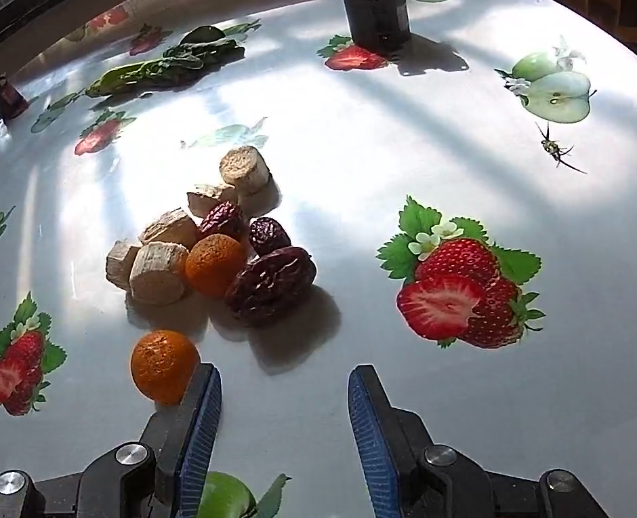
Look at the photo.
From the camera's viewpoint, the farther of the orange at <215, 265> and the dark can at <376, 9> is the dark can.
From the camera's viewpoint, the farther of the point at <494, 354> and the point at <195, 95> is the point at <195, 95>.
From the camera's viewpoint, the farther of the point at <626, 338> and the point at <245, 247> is the point at <245, 247>.
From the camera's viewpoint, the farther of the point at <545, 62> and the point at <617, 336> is the point at <545, 62>.
